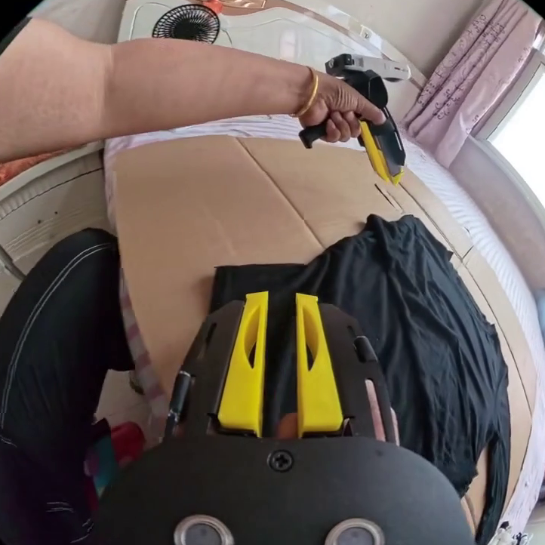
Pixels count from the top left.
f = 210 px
distance from camera to the spot at (120,204)?
Answer: 0.272 m
Is the spot at (170,162) more than 0.7 m from where the picture was taken? Yes or no?
Answer: No
How far is the spot at (429,141) from me, looking through this camera?
Answer: 1.429 m
Find out if the spot at (255,155) is farther than 0.9 m from the camera
Yes or no?
Answer: No
If I'm looking through this camera, how far away is the spot at (171,142)?
Answer: 0.396 m
At what distance from the camera does the spot at (336,353) appear?
Answer: 0.076 m
how far is it the spot at (120,204) to the spot at (429,141)
Answer: 2.307 m
